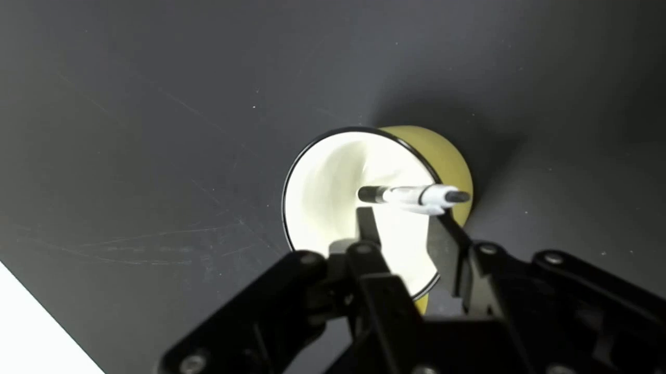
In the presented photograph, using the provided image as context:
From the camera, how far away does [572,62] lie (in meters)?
0.215

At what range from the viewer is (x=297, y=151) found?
12.49 inches

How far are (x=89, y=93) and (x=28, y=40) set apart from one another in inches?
4.94

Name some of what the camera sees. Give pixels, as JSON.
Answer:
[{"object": "pen", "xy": [404, 195]}]

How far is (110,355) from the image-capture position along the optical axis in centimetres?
56.3

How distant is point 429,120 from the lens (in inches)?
10.24

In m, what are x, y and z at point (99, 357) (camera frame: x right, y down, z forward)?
(-0.358, 0.257, 0.582)

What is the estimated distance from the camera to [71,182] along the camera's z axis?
1.658ft

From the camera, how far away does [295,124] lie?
312 mm

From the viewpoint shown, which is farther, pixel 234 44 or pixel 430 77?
pixel 234 44

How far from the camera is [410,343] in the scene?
0.251 feet

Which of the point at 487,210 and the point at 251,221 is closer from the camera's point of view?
the point at 487,210

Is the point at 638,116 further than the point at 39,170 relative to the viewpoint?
No

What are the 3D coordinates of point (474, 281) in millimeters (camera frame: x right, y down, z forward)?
(43, 29, 118)

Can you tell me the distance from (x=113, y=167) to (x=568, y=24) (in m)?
0.461

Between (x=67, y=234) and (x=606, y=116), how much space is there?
0.635 metres

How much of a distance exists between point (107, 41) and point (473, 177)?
390 mm

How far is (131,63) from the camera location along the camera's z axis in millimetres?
391
